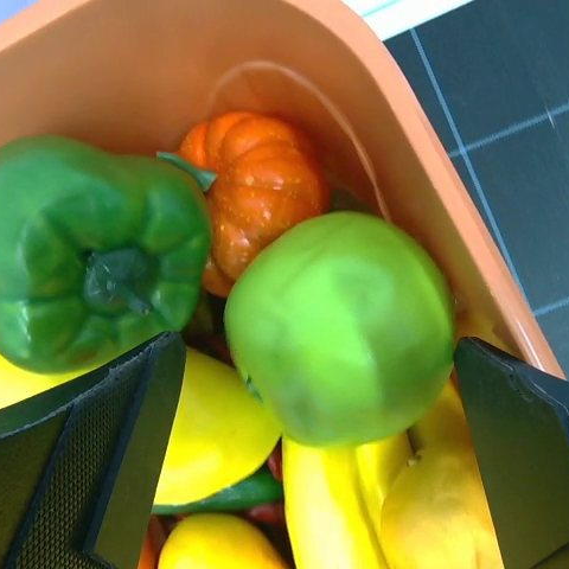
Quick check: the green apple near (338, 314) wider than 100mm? no
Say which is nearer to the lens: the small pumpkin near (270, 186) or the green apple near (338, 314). The green apple is closest.
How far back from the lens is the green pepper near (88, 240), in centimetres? About 13.8cm.
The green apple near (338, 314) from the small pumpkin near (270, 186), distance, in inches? It's about 2.8in.
